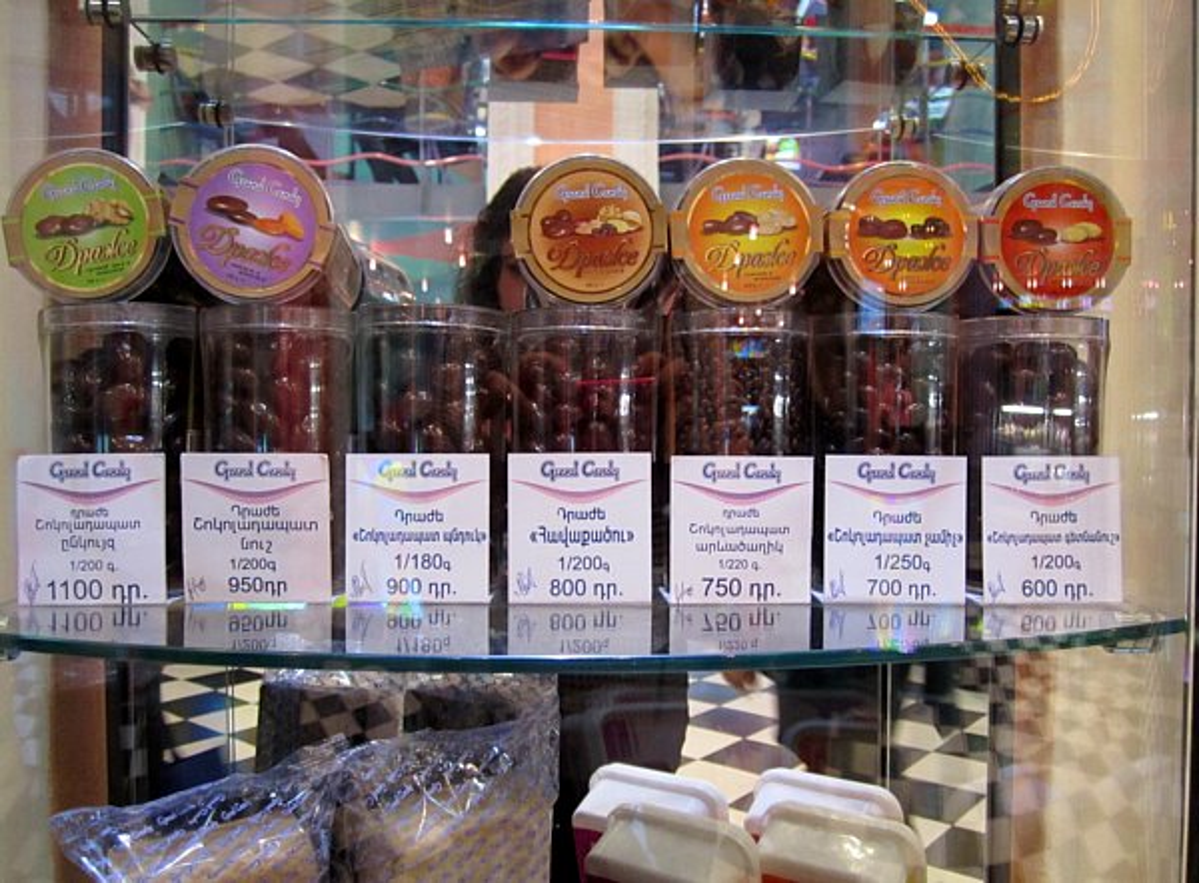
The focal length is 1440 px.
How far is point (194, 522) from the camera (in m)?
0.669
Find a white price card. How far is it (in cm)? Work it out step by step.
Position in the image: (90, 528)
Edges: (88, 454), (94, 604)
Apparent size = √((94 − 88)² + (604 − 454)²) = 150 px
Actual size ≈ 7.0 cm
Depth = focal length × actual size / apparent size = 1440 × 7.0 / 150 = 67.2 cm
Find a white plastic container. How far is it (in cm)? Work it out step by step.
Position in the image: (818, 798)
Edges: (754, 796), (898, 802)
Apparent size = √((898 − 754)² + (802 − 796)²) = 144 px
Actual size ≈ 8.1 cm
Depth = focal length × actual size / apparent size = 1440 × 8.1 / 144 = 81.0 cm
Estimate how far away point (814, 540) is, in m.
0.687
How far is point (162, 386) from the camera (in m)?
0.698
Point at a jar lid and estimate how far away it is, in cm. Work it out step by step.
Position in the image: (252, 224)
Edges: (178, 188), (326, 258)
Apparent size = √((326 − 178)² + (258 − 188)²) = 164 px
Actual size ≈ 7.9 cm
Depth = focal length × actual size / apparent size = 1440 × 7.9 / 164 = 69.4 cm
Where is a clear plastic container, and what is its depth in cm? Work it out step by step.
Position in the image: (122, 386)
Edges: (88, 304), (178, 572)
Apparent size = √((178 − 88)² + (572 − 304)²) = 283 px
Actual size ≈ 13.5 cm
Depth = focal length × actual size / apparent size = 1440 × 13.5 / 283 = 68.7 cm
